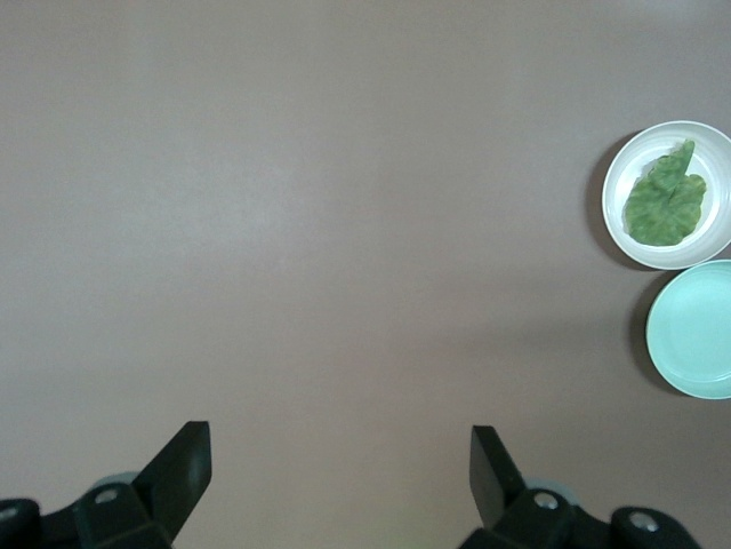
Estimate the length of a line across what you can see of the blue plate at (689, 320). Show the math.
True size ≈ 17.8 cm
Edges: (688, 270), (688, 394)
Size in pixels = 394 - 270 = 124 px
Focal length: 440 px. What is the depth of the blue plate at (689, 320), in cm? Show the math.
Distance from the camera = focal length × true size / size in pixels = 440 × 17.8 / 124 = 63.2 cm
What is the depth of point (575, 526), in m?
0.099
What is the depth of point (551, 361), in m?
0.647
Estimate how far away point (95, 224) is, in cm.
64.2
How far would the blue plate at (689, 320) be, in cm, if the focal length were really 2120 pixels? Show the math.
Distance from the camera = focal length × true size / size in pixels = 2120 × 17.8 / 124 = 304.3 cm
